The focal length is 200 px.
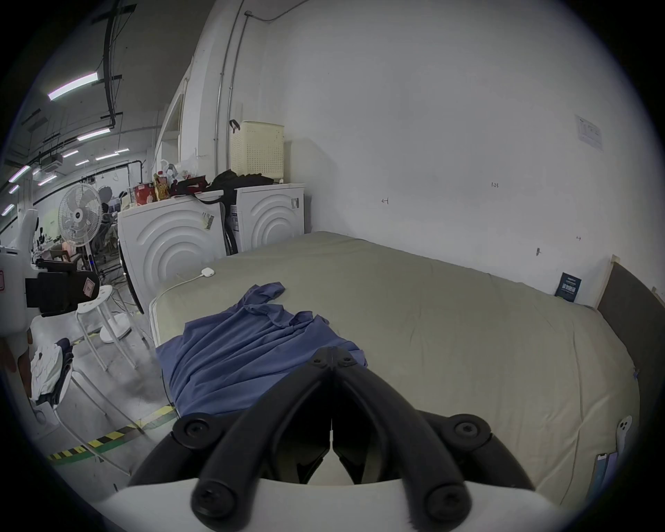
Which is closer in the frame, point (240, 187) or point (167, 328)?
point (167, 328)

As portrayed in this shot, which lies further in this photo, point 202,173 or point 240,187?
point 202,173

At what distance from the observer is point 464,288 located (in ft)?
2.238

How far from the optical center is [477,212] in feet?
2.803

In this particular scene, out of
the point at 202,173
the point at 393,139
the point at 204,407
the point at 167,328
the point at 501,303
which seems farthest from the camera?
the point at 202,173

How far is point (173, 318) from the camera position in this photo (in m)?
0.467

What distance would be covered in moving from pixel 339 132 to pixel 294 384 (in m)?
1.512

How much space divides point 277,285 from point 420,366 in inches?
18.91

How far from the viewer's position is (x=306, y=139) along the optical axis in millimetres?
1381

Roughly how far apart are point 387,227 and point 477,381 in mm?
1052

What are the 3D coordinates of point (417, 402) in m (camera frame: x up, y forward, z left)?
(-0.254, 0.287, -0.158)

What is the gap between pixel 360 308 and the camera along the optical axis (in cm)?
57.1

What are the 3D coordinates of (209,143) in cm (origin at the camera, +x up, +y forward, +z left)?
(115.0, 136.7, 114.9)

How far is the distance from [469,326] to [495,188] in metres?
0.796

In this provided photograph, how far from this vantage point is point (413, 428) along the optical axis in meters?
0.044

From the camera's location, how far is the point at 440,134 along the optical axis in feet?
2.720

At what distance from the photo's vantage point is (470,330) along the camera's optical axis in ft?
1.500

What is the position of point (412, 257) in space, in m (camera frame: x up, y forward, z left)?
(0.045, 0.983, -0.422)

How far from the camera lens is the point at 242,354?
0.368 m

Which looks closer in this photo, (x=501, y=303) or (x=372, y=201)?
(x=501, y=303)

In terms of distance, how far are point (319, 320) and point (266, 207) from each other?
3.059ft

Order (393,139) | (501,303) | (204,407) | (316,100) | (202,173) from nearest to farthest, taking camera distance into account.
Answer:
1. (204,407)
2. (501,303)
3. (393,139)
4. (316,100)
5. (202,173)

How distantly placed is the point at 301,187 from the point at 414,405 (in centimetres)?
141.1
